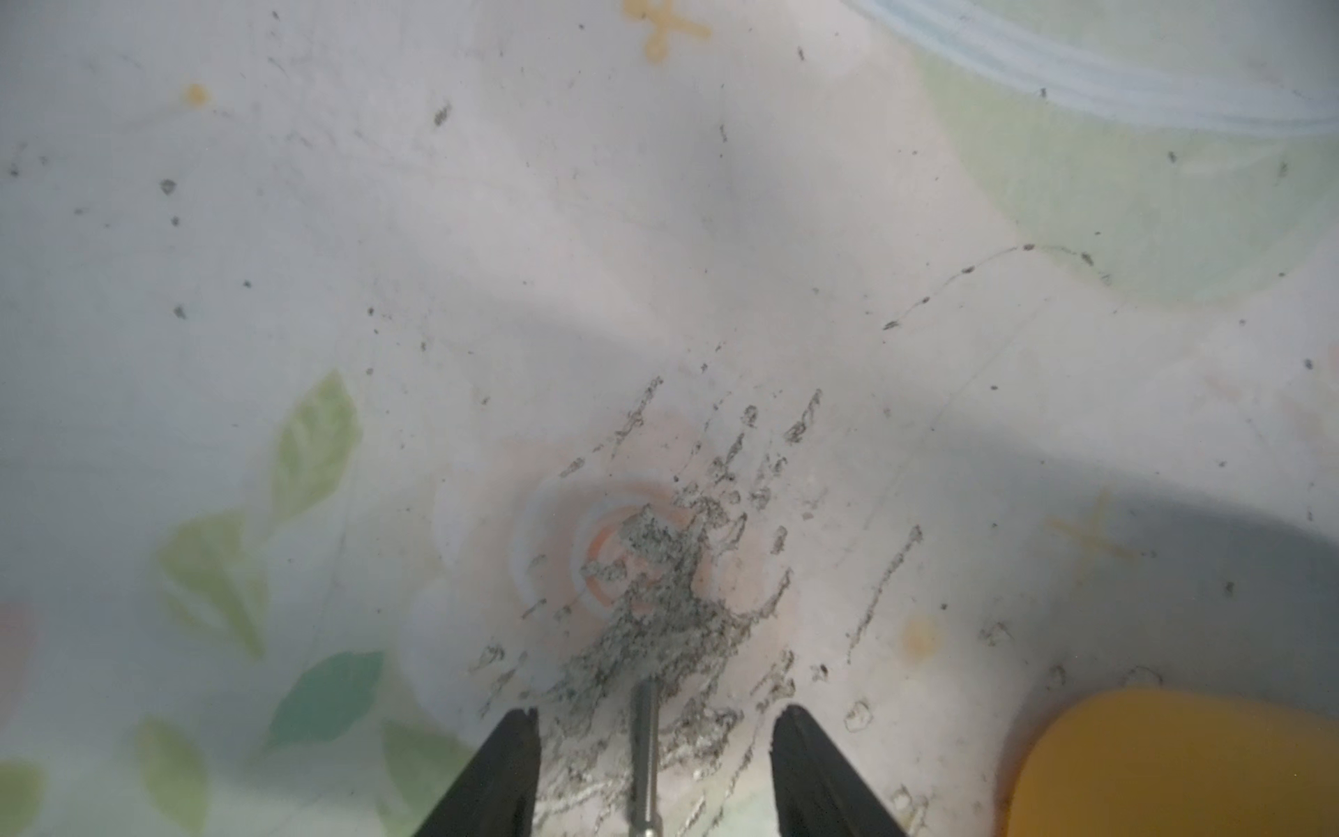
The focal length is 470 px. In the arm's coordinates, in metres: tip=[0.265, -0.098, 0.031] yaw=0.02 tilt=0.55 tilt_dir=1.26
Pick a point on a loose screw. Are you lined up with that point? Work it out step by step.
Loose screw: at (643, 753)
Where the gripper would land: (637, 668)
Offset right in the picture ~ 0.002 m
Offset up in the picture ~ -0.019 m
Picture right, in the arm's axes = (cos(yaw), sin(yaw)) = (cos(0.02), sin(0.02)) = (1.000, 0.020)
Picture up, in the arm's axes = (-sin(yaw), cos(yaw)) = (-0.020, 1.000)
Move = offset right * picture right + offset up * picture up = 0.002 * (1.000, 0.020) + (-0.019) * (-0.020, 1.000) = (0.002, -0.019) m
New position = tip + move = (0.265, -0.098) + (0.002, -0.019) = (0.267, -0.117) m
Distance to move = sqrt(0.002**2 + (-0.019)**2) = 0.019 m
Lined up (within 0.02 m)? 0.019 < 0.02, so yes
